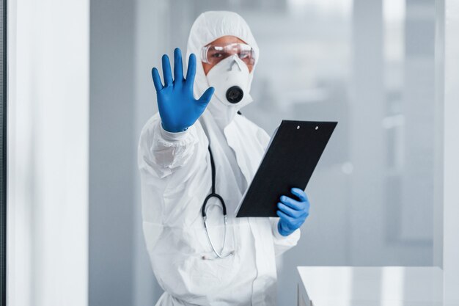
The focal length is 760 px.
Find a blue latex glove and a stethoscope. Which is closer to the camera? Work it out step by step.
Blue latex glove: pixel (179, 95), depth ~ 172.0 cm
Stethoscope: pixel (224, 216), depth ~ 194.8 cm
Comparison: 172.0 < 194.8
Closer: blue latex glove
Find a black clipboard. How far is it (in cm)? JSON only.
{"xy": [285, 165], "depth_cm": 189.9}
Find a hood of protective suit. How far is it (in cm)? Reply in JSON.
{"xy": [207, 36], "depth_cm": 203.7}
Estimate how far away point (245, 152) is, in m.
2.07
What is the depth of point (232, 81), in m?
1.98
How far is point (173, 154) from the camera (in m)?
1.78
